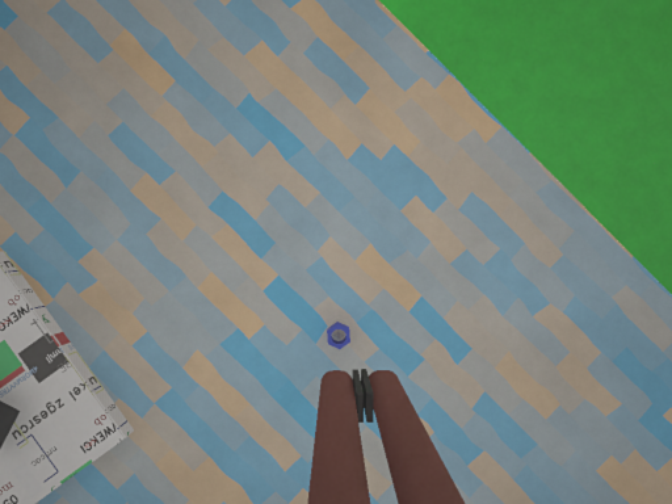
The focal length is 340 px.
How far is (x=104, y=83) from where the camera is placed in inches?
11.69

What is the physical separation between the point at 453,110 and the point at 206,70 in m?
0.222

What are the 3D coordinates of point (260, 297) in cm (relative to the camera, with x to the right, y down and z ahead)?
(-6.7, 4.0, 29.6)

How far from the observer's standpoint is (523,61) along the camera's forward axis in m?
1.061

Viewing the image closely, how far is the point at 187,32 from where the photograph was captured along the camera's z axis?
29.7cm

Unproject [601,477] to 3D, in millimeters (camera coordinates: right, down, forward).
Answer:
(235, 199, 297)

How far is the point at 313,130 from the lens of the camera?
0.297 metres

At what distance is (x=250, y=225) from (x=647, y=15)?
149.8 cm

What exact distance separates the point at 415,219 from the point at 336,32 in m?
0.180

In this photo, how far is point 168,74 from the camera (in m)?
0.297

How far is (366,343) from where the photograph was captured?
296mm

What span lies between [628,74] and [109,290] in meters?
1.485

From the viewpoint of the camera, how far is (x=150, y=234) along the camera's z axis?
0.296 m

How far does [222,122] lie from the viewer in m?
0.297
